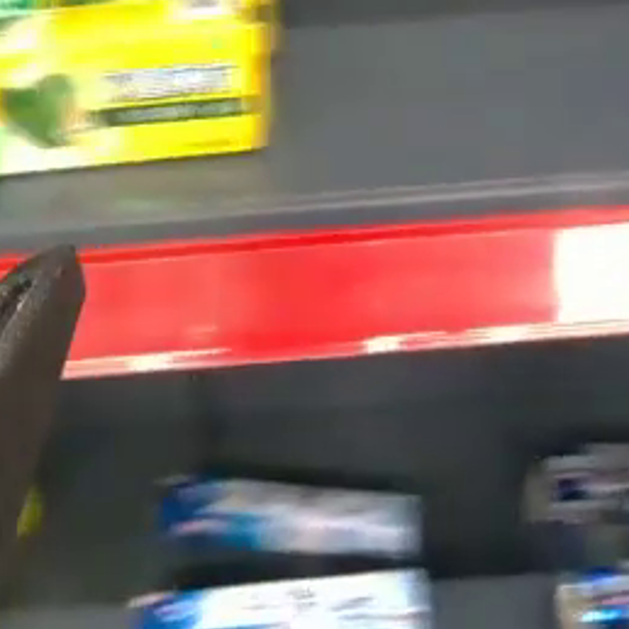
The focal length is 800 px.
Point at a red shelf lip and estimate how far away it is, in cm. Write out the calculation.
Pixel: (310, 296)
Opposite edges: (582, 211), (592, 335)
Size in the image = √((592 - 582)² + (335 - 211)²) = 124 px
True size ≈ 4.1 cm
Distance from the camera = focal length × true size / size in the image = 800 × 4.1 / 124 = 26.5 cm
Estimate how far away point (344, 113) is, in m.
0.30
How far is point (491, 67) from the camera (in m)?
0.33
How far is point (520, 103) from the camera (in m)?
0.31
